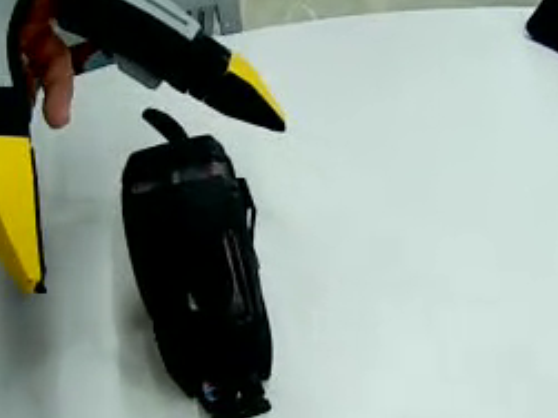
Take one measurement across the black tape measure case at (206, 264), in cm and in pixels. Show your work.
Physical size ≈ 4.4 cm
Opposite edges: (137, 273), (256, 259)
Size in the image = √((256 - 137)² + (273 - 259)²) = 120 px
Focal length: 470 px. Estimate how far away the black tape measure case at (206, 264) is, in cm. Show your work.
Distance from the camera = focal length · physical size / size in the image = 470 · 4.4 / 120 = 17.2 cm
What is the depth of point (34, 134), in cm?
38.1
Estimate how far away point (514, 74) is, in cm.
38.9
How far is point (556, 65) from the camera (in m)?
0.411
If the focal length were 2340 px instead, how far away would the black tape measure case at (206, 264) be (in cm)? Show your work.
Distance from the camera = focal length · physical size / size in the image = 2340 · 4.4 / 120 = 85.8 cm
